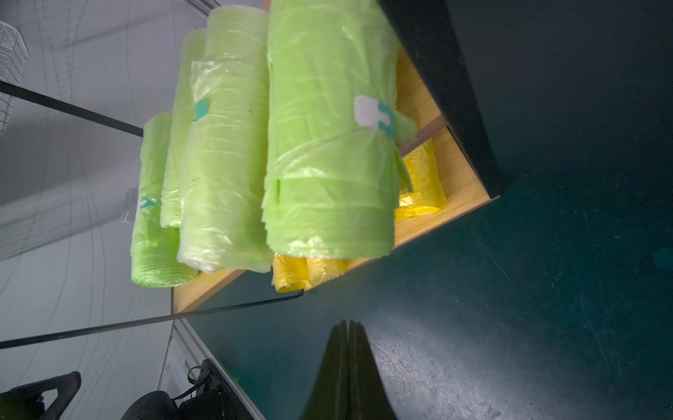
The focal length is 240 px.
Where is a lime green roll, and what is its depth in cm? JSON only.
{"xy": [335, 167], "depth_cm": 7.6}
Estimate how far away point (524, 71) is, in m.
0.233
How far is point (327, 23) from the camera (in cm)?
8.3
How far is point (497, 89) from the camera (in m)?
0.245
